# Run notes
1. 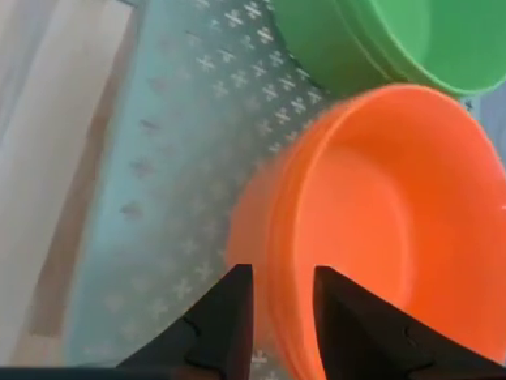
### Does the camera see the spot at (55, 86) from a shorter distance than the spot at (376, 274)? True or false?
false

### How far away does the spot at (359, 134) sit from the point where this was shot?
173 mm

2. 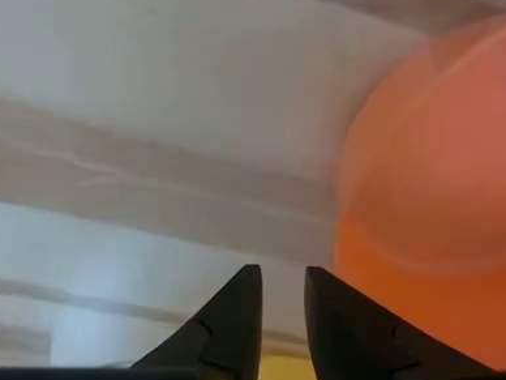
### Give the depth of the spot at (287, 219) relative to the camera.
158 mm

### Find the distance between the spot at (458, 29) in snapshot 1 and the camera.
209 mm

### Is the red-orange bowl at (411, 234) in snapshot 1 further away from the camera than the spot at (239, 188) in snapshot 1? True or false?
true

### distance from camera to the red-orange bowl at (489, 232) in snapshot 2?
159 mm

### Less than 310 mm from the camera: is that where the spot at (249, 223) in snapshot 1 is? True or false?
true

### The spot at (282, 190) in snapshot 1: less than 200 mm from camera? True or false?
true

